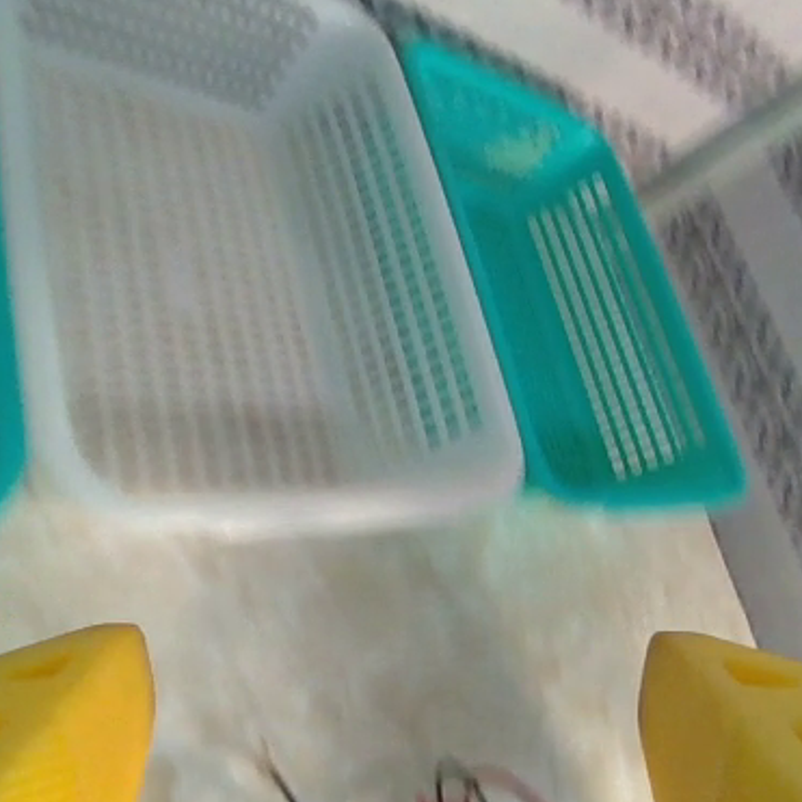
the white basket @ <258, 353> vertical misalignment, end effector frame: 14.5 centimeters down
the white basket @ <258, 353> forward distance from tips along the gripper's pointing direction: 38.4 centimeters
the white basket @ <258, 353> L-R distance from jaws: 8.1 centimeters to the left
